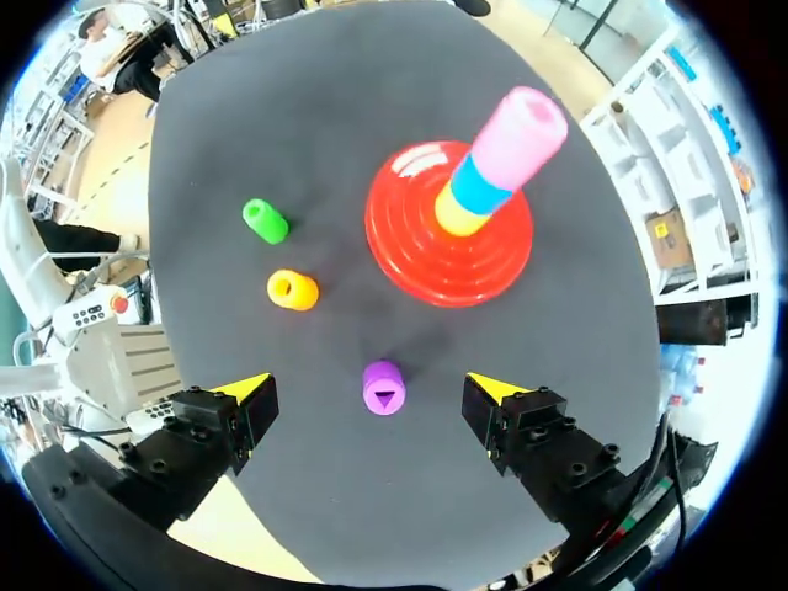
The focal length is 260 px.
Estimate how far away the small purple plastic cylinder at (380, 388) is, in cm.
18.4
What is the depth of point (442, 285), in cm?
21.6
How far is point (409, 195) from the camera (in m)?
0.22
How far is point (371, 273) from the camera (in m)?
0.24
